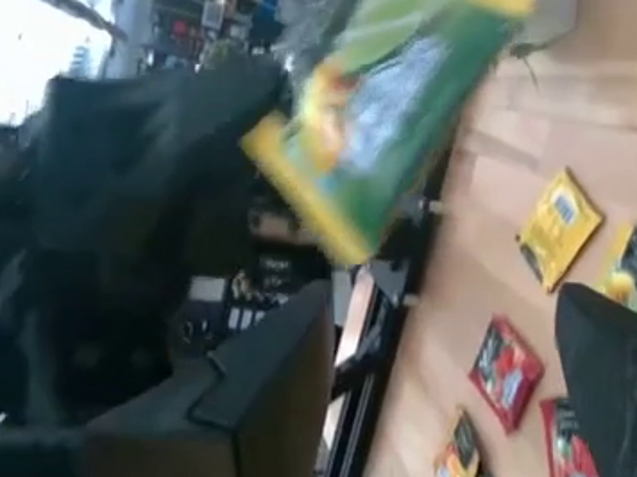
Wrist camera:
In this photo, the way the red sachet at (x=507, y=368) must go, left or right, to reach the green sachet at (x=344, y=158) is left.
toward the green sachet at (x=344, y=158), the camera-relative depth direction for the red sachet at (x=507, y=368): closer
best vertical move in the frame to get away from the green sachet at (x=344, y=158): down
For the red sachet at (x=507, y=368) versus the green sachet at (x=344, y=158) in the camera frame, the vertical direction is down.
